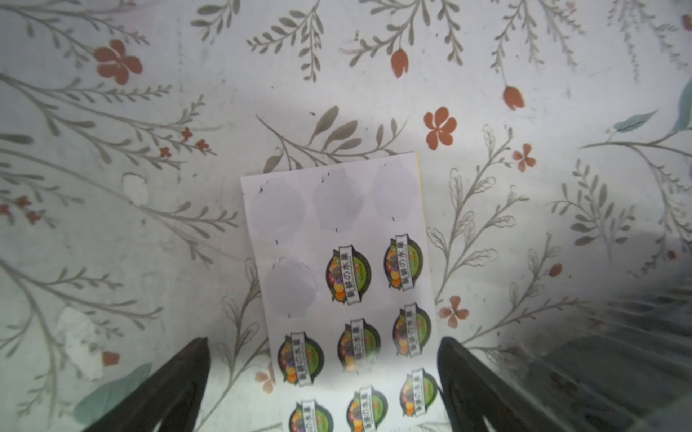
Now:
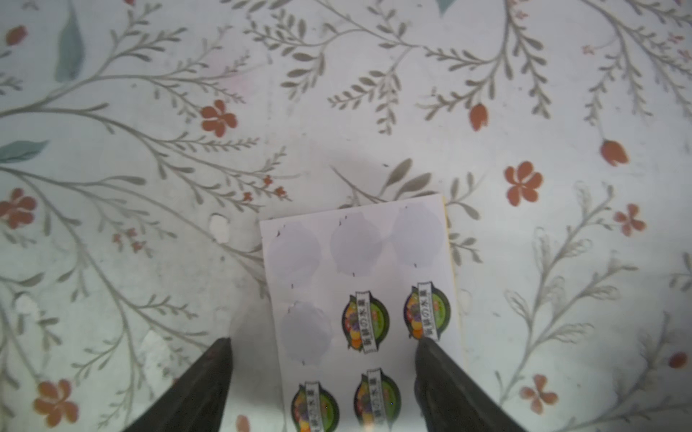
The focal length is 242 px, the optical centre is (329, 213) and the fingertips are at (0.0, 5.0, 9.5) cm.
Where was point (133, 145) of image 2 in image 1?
[8, 96]
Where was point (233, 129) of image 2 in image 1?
[137, 75]
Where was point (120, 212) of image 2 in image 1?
[4, 179]
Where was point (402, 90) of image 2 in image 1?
[324, 34]
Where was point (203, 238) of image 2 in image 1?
[116, 201]
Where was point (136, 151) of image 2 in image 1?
[13, 102]
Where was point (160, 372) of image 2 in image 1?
[86, 349]
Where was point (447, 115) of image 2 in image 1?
[370, 61]
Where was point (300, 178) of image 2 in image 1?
[222, 130]
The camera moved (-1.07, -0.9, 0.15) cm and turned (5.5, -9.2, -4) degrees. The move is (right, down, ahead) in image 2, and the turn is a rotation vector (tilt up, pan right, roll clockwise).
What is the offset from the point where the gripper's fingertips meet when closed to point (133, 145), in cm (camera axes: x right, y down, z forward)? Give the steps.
Match in image 1: (8, 96)
Lens distortion: small
Corrected for the turn = (8, 96) rotated by (-5.5, 9.2, 4) degrees = (112, 123)
Parallax in y = 123 - 145 = -22 px
Pixels from centre = 123 - 213 = -90 px
Depth = (focal length * move down - pixels from centre * move ahead) / parallax = (242 * (-0.9) - (-90) * 0.15) / (-22) = (-217.8 - (-13.5)) / (-22) = -204.3 / (-22) = 9.3 cm
Right of the camera ~ -7.5 cm
Down from the camera ~ -2.4 cm
Offset = (right, down, depth) - fingertips = (-7.5, -2.4, 9.3) - (0.0, 5.0, 9.5) = (-7.5, -7.4, -0.2) cm
Would closing now pinch that exact spot? no
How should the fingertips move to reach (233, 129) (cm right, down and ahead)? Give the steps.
Match in image 1: (137, 75)
Lens distortion: small
Corrected for the turn = (137, 75) rotated by (-5.5, 9.2, 4) degrees = (208, 106)
Parallax in x = 208 - 233 = -25 px
Pixels from centre = 208 - 329 = -121 px
Depth = (focal length * move right - pixels from centre * move ahead) / parallax = (242 * (-1.07) - (-121) * 0.15) / (-25) = (-258.94 - (-18.15)) / (-25) = -240.79 / (-25) = 9.6 cm
Right of the camera ~ -3.8 cm
Down from the camera ~ -3.1 cm
Offset = (right, down, depth) - fingertips = (-3.8, -3.1, 9.6) - (0.0, 5.0, 9.5) = (-3.8, -8.1, 0.1) cm
Would closing now pinch that exact spot? no
